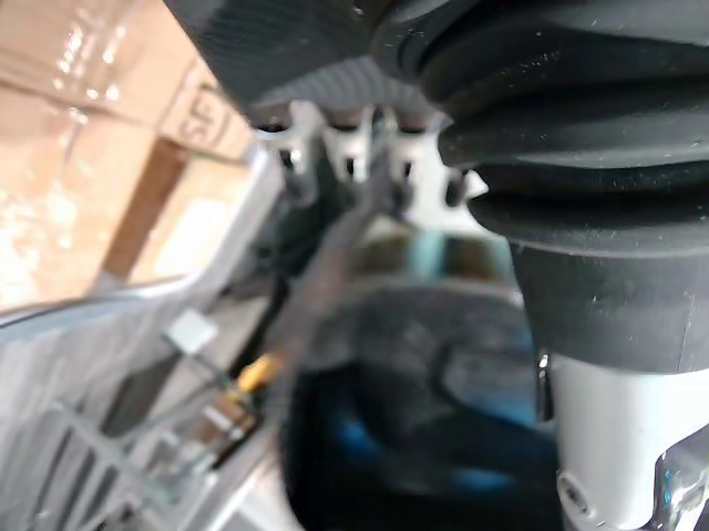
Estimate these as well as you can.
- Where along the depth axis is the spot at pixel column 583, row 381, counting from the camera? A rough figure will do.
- Approx. 88 mm
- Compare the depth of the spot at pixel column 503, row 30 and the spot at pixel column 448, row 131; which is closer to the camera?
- The spot at pixel column 503, row 30
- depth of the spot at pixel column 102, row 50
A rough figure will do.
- Approx. 310 mm
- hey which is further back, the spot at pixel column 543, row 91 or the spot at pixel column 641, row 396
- The spot at pixel column 641, row 396
